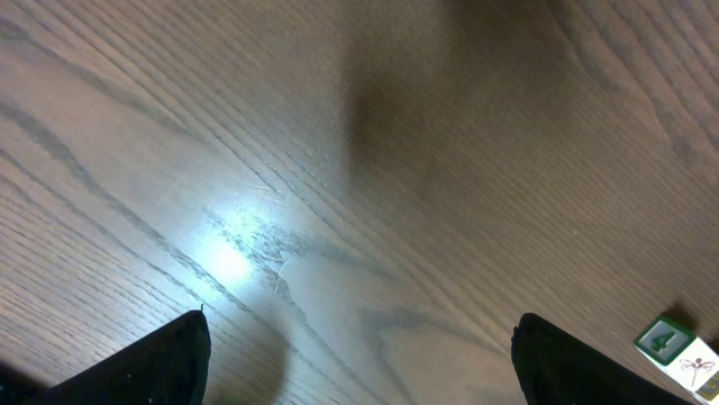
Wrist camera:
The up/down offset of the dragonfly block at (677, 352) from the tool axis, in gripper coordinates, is 12.3 cm down.
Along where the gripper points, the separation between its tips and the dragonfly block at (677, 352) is 10.2 cm.
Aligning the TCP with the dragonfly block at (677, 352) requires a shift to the right.
